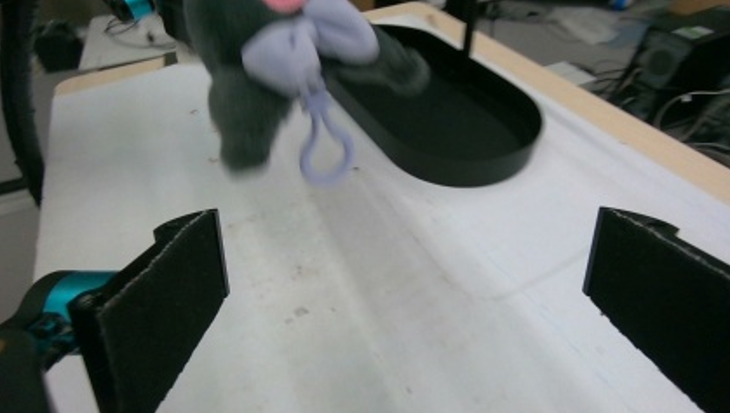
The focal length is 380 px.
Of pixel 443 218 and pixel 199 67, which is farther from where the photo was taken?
pixel 199 67

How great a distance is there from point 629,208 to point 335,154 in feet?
0.841

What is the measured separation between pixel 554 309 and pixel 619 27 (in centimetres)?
251.2

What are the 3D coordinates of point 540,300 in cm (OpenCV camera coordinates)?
(11.8, 6.3, 25.2)

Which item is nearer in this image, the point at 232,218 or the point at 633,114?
the point at 232,218

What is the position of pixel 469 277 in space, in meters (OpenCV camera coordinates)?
(0.073, 0.050, 0.266)

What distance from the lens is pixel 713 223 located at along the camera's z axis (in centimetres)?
29.4

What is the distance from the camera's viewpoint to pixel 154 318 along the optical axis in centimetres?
6.2

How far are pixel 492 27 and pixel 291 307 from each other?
2.358 meters

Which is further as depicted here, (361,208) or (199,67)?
(199,67)

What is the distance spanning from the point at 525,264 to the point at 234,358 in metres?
0.207

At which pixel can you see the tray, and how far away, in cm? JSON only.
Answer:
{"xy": [466, 129], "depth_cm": 38.5}

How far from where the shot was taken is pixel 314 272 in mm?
272

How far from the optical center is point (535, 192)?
0.323 metres

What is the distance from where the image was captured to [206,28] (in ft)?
0.510

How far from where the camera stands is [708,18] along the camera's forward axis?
1.283m

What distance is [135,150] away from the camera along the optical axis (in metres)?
0.377

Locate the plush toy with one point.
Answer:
[256,68]

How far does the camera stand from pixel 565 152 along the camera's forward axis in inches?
14.14
